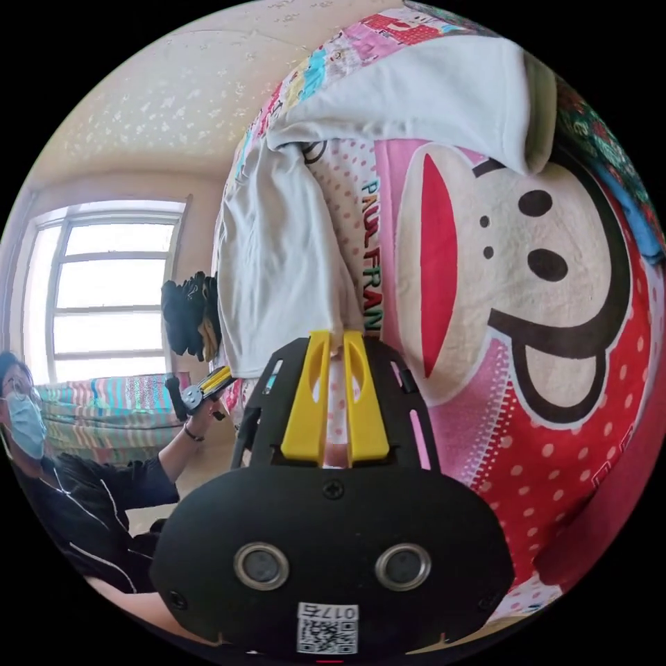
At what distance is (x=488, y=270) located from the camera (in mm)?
90

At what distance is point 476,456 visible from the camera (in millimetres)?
88

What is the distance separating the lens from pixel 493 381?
9.0cm

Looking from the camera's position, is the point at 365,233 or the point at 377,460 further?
the point at 365,233

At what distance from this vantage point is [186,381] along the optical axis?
4.176 feet

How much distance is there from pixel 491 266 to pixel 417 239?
0.195 feet

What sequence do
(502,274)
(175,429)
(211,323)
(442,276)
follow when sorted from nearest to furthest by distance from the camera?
(502,274)
(442,276)
(211,323)
(175,429)

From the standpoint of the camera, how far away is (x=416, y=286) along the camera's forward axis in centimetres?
13.2

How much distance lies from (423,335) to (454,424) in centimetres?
6.4

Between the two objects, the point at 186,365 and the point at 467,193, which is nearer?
the point at 467,193

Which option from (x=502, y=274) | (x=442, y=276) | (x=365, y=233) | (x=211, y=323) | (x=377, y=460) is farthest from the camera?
(x=211, y=323)

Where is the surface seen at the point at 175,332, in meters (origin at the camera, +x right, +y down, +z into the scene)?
(-0.640, -0.028, 0.645)

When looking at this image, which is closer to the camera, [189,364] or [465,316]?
[465,316]

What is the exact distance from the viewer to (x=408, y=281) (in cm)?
13.8

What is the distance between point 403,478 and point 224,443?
2110 millimetres

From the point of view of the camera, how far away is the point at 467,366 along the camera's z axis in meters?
0.103

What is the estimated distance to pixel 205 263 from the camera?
1.317 m

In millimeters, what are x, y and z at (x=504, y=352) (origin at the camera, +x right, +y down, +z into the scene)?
(99, 7, 86)

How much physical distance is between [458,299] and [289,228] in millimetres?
232

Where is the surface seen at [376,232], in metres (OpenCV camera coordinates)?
(0.040, -0.098, 0.160)

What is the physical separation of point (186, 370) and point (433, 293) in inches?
71.69

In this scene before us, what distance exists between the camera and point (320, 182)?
0.691ft

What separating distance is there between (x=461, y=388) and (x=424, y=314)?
5.6cm
